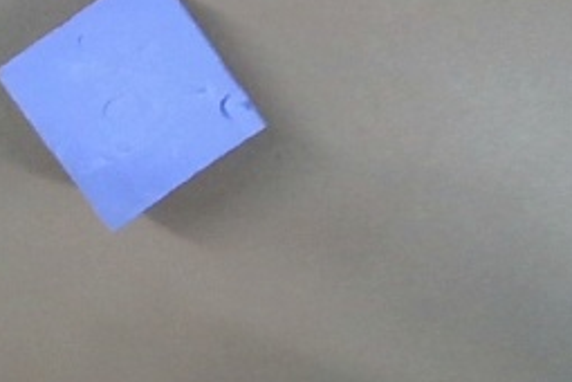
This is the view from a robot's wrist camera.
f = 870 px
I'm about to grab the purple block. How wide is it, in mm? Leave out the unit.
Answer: 60
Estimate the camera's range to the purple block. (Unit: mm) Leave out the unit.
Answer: 274
